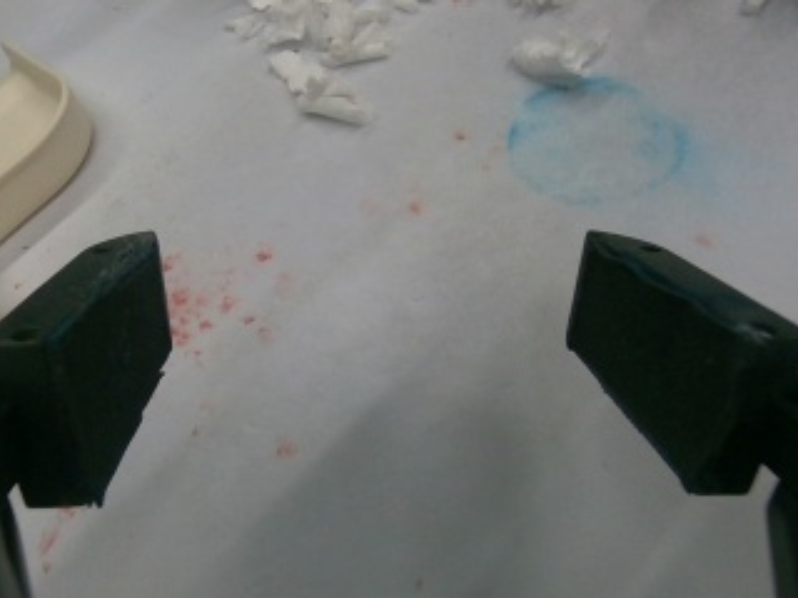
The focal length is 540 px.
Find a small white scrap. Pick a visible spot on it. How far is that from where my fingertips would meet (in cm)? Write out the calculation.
Where the fingertips would meet: pixel (365, 275), depth ≈ 10.8 cm
Small white scrap: pixel (552, 61), depth ≈ 17.0 cm
Ahead = object depth − fingertip depth = 17.0 − 10.8 = 6.2 cm
Right of the fingertips ≈ 6.2 cm
Down from the fingertips ≈ -7.1 cm
Total distance = √(ahead² + right² + down²) = √(6.2² + 6.2² + (-7.1)²) = 11.3 cm
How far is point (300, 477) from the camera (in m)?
0.123
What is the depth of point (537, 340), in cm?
12.5
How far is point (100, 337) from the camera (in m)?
0.080
